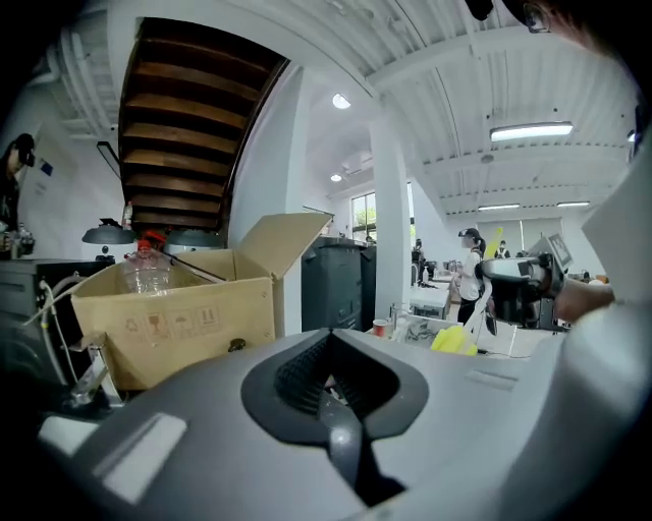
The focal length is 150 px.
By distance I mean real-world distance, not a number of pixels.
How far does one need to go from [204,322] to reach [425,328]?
112.5 cm

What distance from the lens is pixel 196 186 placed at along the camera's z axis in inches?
51.34

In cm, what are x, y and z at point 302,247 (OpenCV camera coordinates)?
(-7.3, -2.6, 43.6)

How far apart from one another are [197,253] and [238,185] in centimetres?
146.7

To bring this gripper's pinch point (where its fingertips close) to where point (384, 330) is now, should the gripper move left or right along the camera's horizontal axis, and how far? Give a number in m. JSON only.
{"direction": "right", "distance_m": 0.281}

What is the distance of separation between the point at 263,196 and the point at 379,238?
0.940 m

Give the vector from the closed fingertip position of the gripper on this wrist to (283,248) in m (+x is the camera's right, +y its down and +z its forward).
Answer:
(-0.147, -0.079, 0.367)

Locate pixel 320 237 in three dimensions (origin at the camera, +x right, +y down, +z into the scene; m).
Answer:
(-0.041, -0.114, 0.898)

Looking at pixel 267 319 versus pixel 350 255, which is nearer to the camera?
pixel 267 319

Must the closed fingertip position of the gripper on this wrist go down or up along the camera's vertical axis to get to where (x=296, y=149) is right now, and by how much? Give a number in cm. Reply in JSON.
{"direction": "up", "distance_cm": 62.2}

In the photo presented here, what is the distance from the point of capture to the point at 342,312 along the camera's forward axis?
3.222 ft

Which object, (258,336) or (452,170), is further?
(452,170)

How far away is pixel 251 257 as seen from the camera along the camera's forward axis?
1.853 ft

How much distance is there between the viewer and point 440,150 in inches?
71.01

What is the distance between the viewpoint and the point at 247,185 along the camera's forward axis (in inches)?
52.02

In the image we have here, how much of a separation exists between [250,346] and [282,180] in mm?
726

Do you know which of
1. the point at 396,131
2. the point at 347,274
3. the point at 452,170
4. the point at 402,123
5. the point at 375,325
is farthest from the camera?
the point at 452,170

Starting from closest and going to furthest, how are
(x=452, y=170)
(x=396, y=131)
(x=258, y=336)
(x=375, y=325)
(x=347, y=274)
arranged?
(x=258, y=336)
(x=375, y=325)
(x=347, y=274)
(x=396, y=131)
(x=452, y=170)

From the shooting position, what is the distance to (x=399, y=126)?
4.381 ft

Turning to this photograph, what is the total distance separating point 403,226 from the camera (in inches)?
43.43

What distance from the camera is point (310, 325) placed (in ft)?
3.032

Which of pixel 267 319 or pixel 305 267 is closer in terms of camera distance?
pixel 267 319

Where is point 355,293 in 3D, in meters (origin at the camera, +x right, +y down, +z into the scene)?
(0.204, 0.272, 1.105)

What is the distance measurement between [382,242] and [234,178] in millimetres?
2112

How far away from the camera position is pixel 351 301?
1062 mm

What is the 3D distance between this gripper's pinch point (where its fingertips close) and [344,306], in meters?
0.940

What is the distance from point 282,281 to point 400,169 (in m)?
1.287
